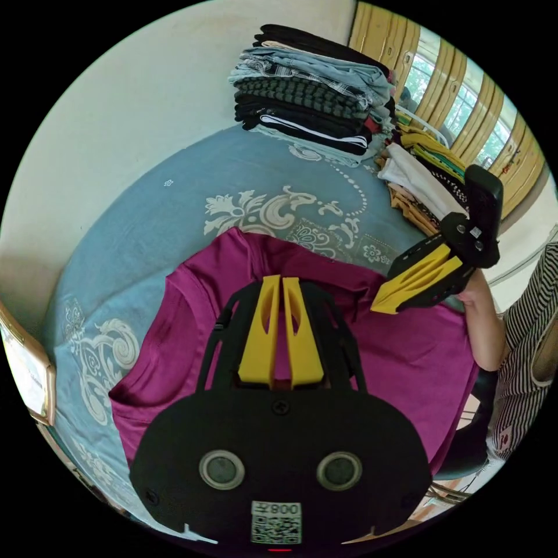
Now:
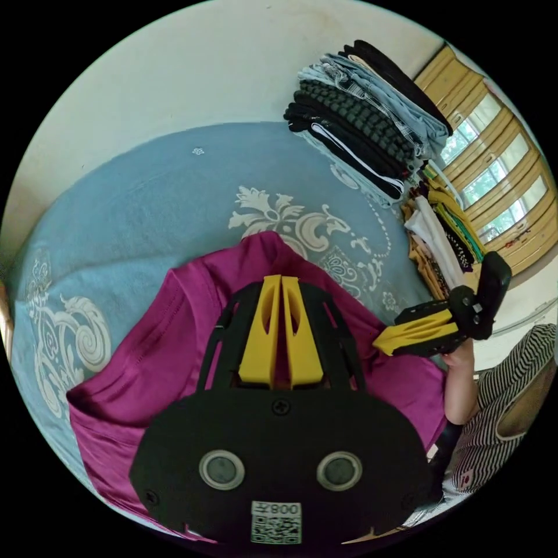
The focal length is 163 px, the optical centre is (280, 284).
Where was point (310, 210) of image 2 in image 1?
[272, 195]
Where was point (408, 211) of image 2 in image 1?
[383, 162]
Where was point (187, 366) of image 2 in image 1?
[193, 343]
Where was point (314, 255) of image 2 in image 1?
[280, 232]
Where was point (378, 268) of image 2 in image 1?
[353, 225]
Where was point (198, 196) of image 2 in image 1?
[178, 218]
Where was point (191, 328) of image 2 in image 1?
[190, 315]
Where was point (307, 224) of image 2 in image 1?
[270, 208]
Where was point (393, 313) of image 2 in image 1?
[381, 264]
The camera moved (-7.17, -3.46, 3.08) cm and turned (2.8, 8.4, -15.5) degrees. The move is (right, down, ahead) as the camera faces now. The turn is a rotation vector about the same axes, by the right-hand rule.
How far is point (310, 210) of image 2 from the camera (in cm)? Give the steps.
In image 1: (272, 195)
Lens distortion: too large to triangulate
Depth by eye ≈ 28.9 cm
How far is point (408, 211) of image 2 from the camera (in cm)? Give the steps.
In image 1: (383, 162)
Lens distortion: too large to triangulate
Depth by eye ≈ 45.1 cm
